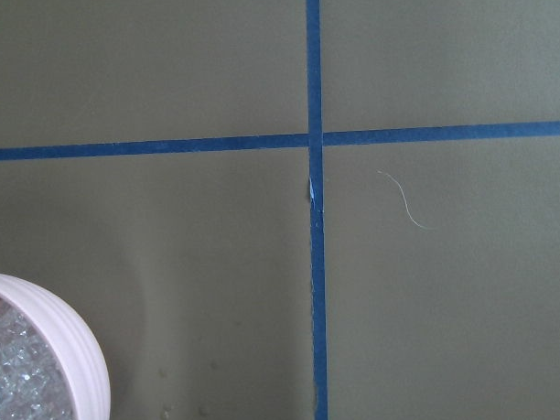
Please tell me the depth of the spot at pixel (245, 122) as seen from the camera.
About 327 mm.
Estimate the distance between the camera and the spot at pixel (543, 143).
About 301 mm.
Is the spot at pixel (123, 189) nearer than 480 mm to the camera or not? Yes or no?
Yes.
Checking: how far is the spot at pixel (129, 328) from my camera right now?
About 340 mm.
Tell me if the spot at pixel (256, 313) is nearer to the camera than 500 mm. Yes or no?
Yes.
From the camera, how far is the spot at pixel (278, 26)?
About 322 mm.
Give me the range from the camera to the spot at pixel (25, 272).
About 351 mm.
